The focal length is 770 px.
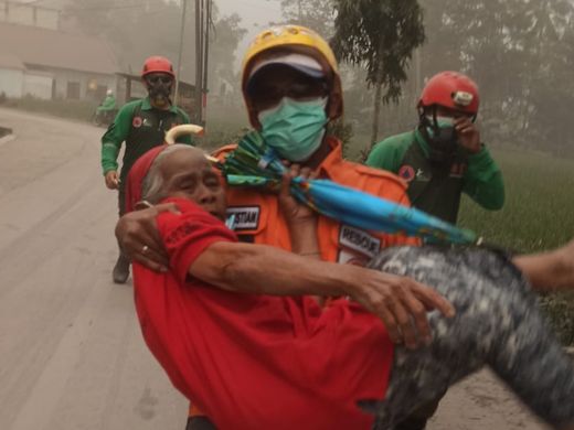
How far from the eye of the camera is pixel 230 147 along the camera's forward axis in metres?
2.21

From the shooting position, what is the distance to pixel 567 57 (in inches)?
2124

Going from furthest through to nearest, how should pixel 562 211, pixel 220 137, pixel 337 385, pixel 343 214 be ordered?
pixel 220 137
pixel 562 211
pixel 343 214
pixel 337 385

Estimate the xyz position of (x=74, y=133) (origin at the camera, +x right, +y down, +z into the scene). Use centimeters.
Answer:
(-685, -262, 2532)

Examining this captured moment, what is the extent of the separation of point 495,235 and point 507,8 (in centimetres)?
4540

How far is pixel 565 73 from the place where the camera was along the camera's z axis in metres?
53.1

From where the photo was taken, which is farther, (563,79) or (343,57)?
(563,79)

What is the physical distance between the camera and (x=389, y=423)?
151cm

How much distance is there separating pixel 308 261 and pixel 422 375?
300mm

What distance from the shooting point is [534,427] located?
4.01 m

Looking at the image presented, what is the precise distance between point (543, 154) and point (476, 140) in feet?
149

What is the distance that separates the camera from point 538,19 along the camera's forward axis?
168 feet

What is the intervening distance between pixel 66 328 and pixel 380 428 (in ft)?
13.3

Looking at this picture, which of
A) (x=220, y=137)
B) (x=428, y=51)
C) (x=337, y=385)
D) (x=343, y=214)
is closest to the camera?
(x=337, y=385)

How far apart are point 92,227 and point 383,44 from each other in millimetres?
4367

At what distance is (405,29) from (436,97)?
670cm

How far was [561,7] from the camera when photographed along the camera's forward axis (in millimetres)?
56797

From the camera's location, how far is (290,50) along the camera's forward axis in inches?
76.9

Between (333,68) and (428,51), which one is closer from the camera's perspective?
(333,68)

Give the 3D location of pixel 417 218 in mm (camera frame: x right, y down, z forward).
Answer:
(290, 9, 1692)

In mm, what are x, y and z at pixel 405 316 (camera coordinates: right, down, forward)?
(205, 176, 1320)

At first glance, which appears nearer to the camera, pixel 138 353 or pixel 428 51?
pixel 138 353

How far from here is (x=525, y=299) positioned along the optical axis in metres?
1.40
